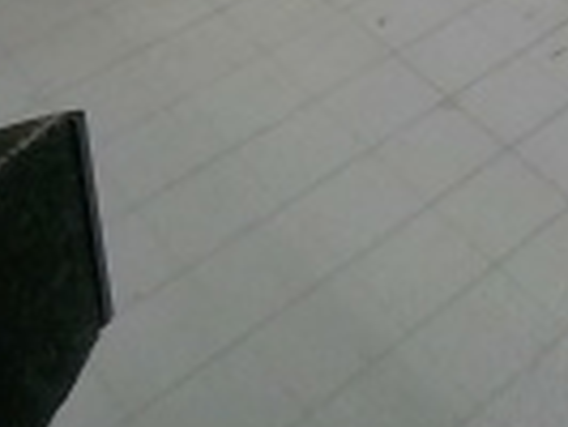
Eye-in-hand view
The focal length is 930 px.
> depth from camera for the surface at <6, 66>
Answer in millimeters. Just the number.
224
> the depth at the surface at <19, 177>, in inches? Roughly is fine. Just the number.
3
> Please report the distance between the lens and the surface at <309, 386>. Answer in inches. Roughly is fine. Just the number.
7
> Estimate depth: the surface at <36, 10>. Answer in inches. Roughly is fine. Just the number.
9
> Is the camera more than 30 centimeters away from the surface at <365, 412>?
No
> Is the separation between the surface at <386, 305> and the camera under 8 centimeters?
No
